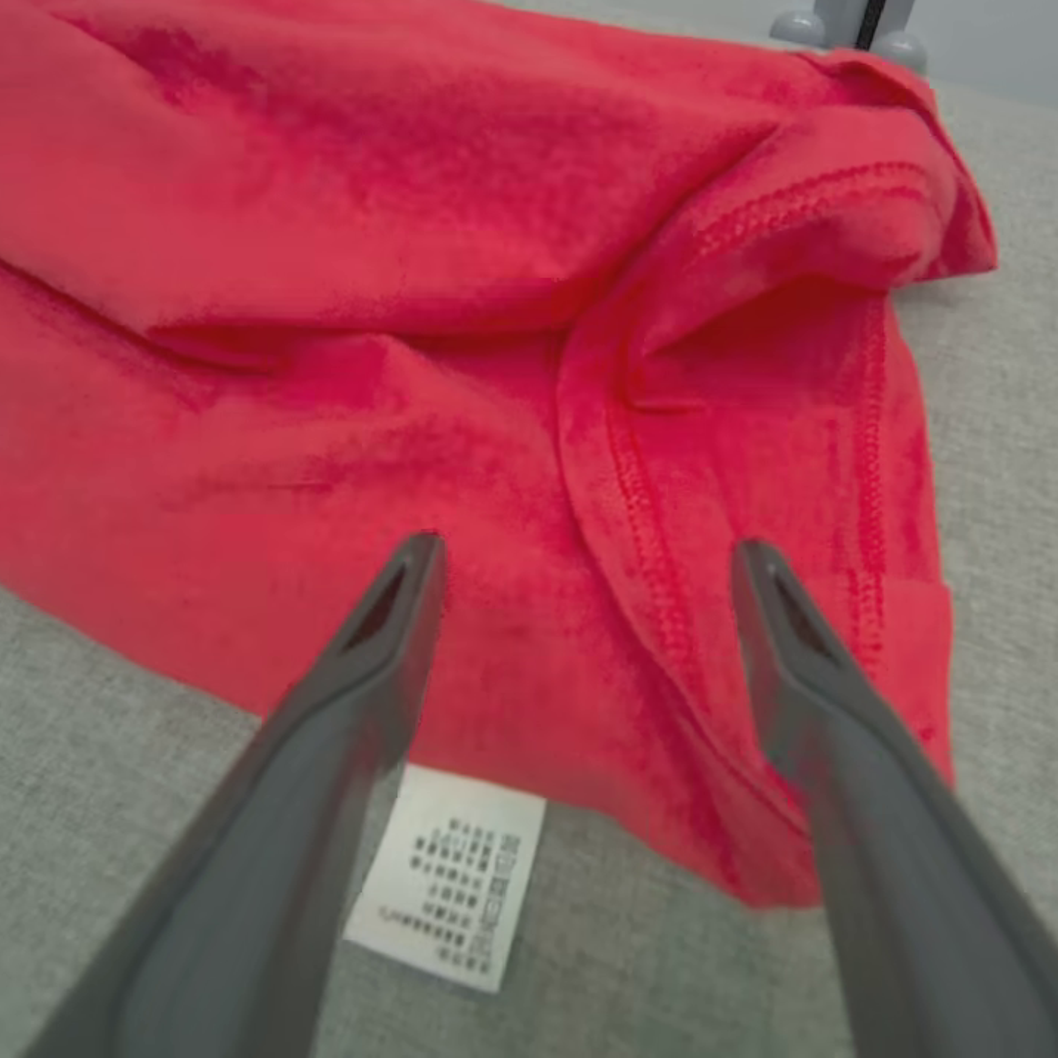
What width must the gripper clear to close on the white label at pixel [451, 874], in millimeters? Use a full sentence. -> For the white label at pixel [451, 874], the width is 25 mm.
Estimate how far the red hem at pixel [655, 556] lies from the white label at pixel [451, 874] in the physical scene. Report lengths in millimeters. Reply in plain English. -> Straight-line distance, the white label at pixel [451, 874] to the red hem at pixel [655, 556]: 64 mm.
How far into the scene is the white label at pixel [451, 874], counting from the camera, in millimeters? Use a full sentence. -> As far as I can tell, the white label at pixel [451, 874] is 117 mm from the camera.
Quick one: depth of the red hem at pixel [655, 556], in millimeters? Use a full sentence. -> The red hem at pixel [655, 556] sits 135 mm from the camera.
